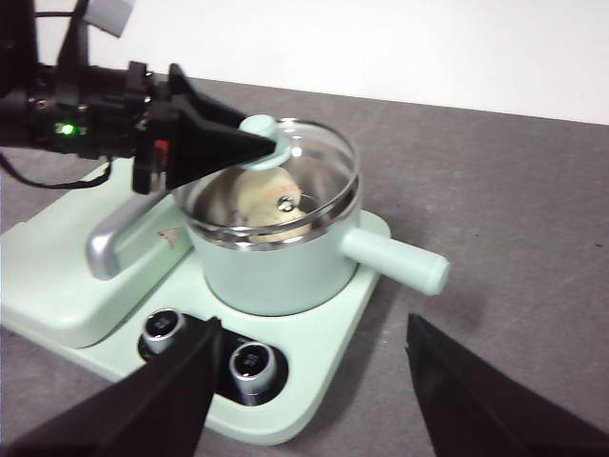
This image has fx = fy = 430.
The distance between the camera and the steamer @ (271,270) comes out to 0.331m.
The distance between the camera and point (76,224) comes out to 0.430m.
The cream-white buns @ (269,198) lie at roughly 0.345m from the camera.
In this image, the depth of point (371,208) is roughly 0.562m.
As for point (467,89) and point (319,258), the farther away is point (467,89).
Between point (331,36) and point (115,364), the lens is nearest to point (115,364).
The cream-white buns @ (269,198) lie at a distance from the steamer @ (271,270) of about 0.059m.
The estimated distance from point (122,138) to point (467,89) is 0.608m.
